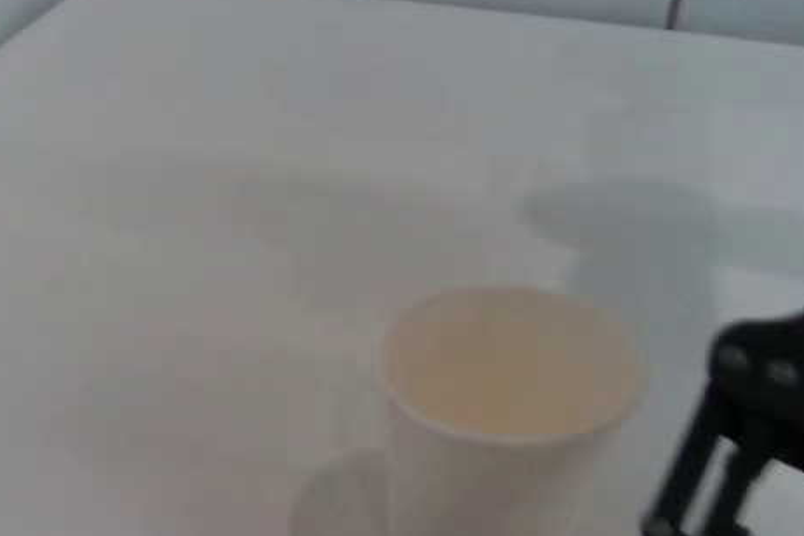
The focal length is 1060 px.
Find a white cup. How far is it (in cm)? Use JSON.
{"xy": [509, 380], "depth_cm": 32.2}
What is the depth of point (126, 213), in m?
0.501
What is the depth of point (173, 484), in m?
0.365
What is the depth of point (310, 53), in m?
0.645
